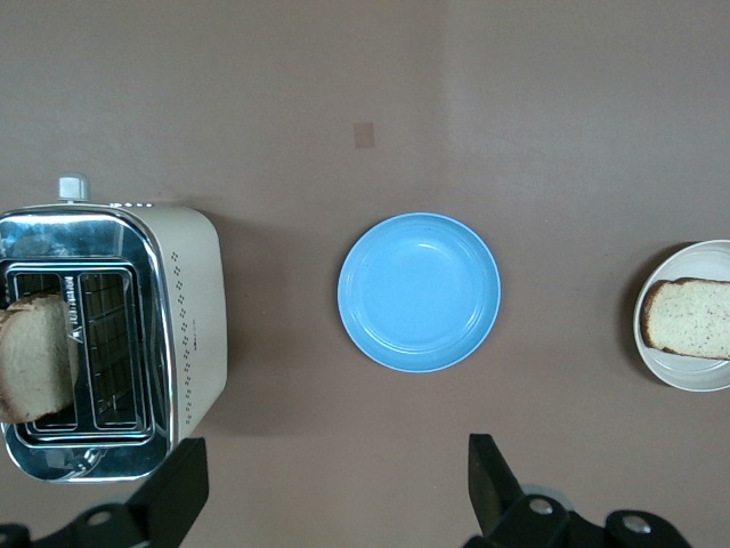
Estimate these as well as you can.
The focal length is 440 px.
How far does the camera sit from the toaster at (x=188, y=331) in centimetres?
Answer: 41.8 cm
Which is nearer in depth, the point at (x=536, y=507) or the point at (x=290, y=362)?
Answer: the point at (x=536, y=507)
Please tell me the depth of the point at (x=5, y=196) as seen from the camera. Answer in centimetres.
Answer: 52.7 cm
